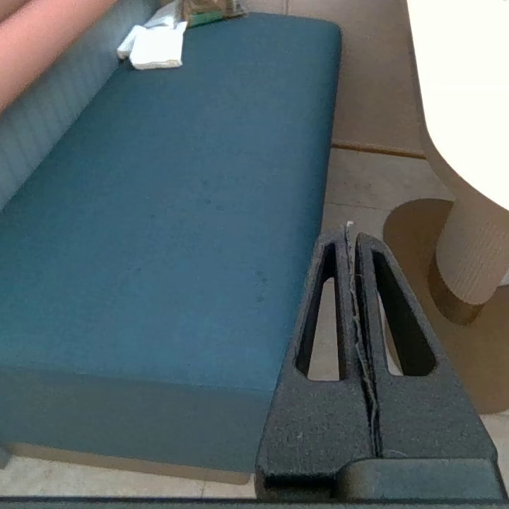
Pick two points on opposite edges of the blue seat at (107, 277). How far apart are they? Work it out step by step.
Real span ≈ 83.0 cm
Edge pixels: (62, 448), (163, 70)
Span in pixels = sqrt((163 - 62)^2 + (448 - 70)^2) = 391 px
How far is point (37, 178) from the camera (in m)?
0.81
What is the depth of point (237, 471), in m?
0.83
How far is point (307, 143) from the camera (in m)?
0.93
